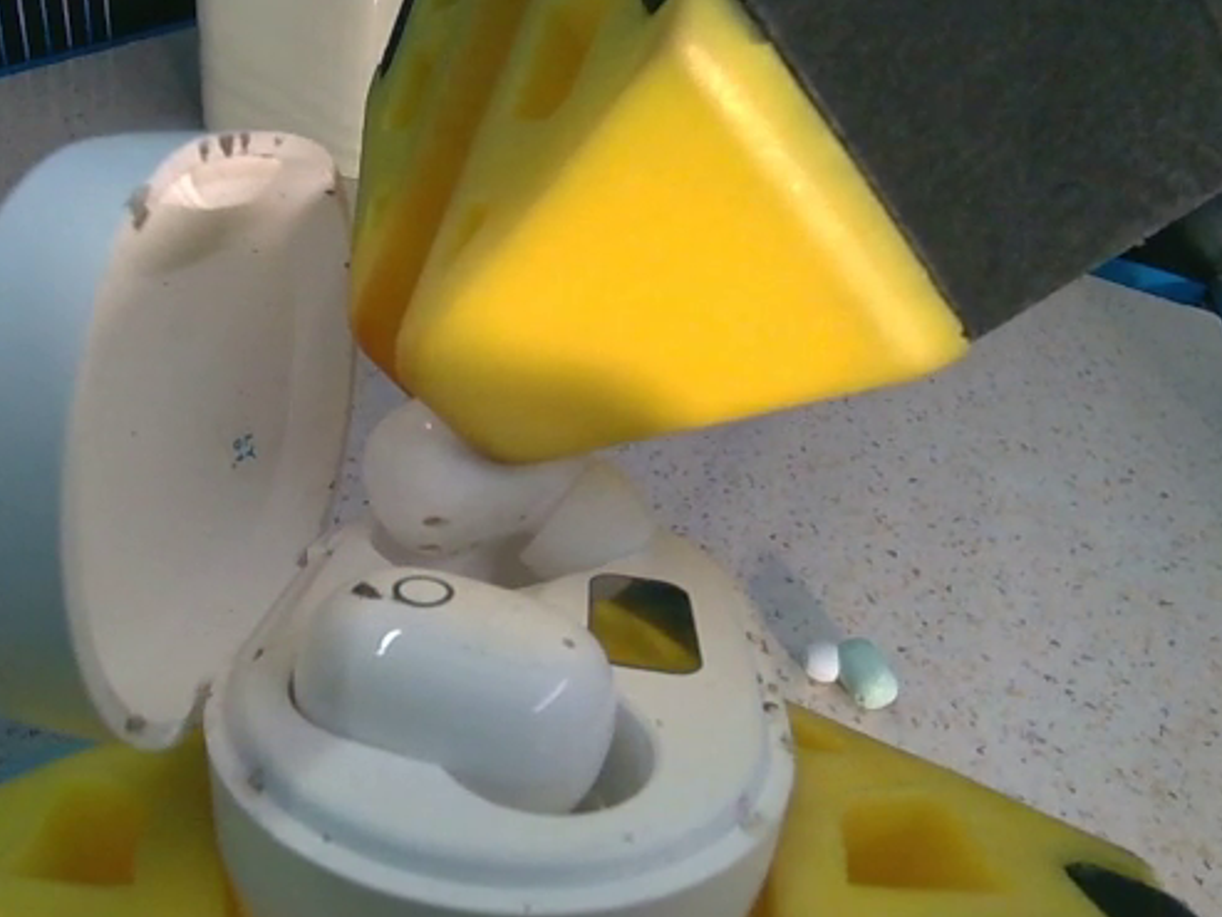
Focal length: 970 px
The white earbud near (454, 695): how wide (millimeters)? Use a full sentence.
A gripper closing on the white earbud near (454, 695) needs an opening of about 11 mm.
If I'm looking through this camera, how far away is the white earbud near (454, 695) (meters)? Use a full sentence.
The camera is separated from the white earbud near (454, 695) by 0.056 m.
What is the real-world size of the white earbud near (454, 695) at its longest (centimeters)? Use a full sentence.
A ruler laid along the white earbud near (454, 695) would read about 2.0 cm.
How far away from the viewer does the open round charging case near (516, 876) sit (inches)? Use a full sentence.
The camera is separated from the open round charging case near (516, 876) by 1.9 in.
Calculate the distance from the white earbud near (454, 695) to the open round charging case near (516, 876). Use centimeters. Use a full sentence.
The white earbud near (454, 695) and the open round charging case near (516, 876) are 1.0 cm apart.
